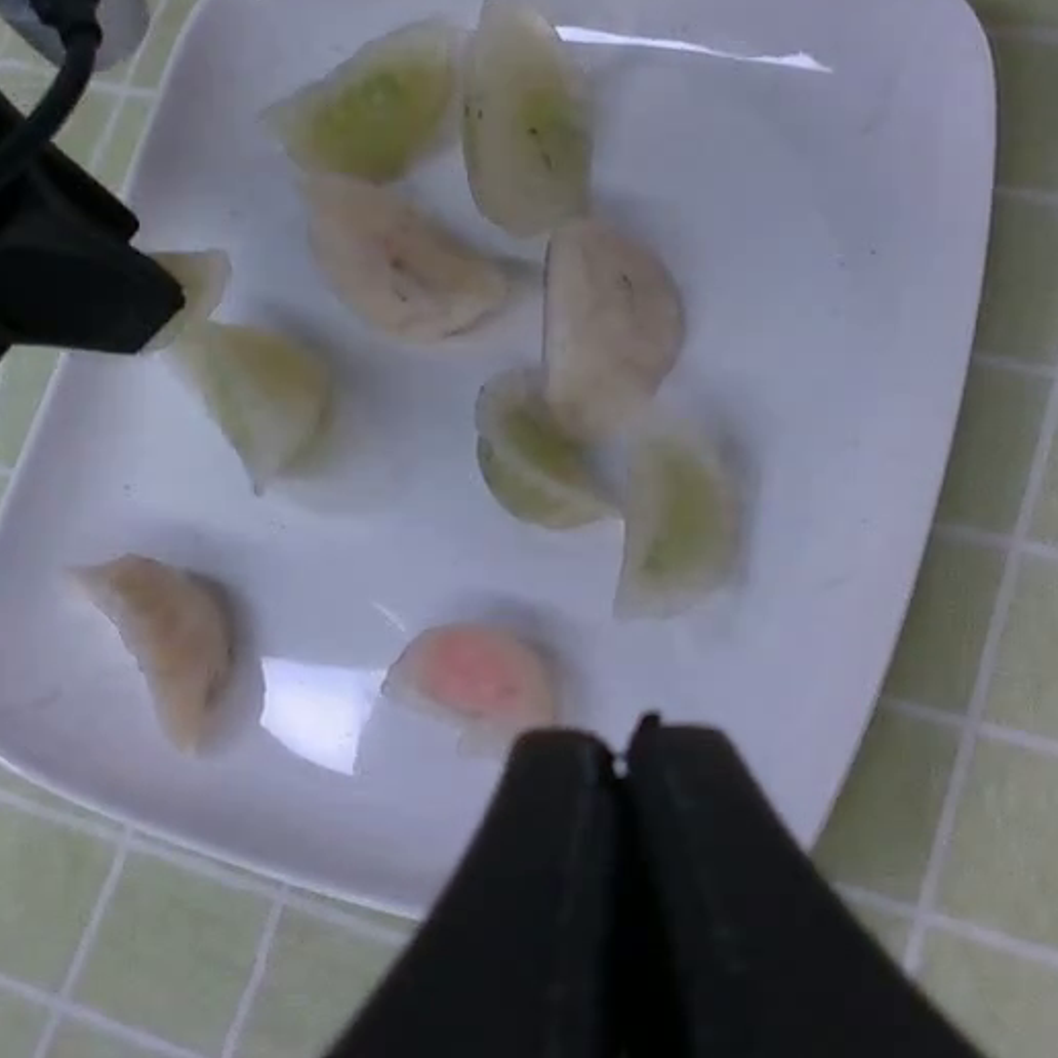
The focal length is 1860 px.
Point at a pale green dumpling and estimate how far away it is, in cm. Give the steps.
Pixel: (357, 124)
Endpoints: (299, 165), (453, 65)
Size in pixels = √((453 − 299)² + (165 − 65)²) = 184 px
True size ≈ 5.0 cm
Depth = focal length × true size ÷ size in pixels = 1860 × 5.0 ÷ 184 = 50.5 cm
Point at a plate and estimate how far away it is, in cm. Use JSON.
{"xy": [786, 72], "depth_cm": 45.1}
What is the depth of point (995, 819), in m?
0.377
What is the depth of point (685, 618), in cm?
41.0
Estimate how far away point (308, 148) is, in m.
0.493
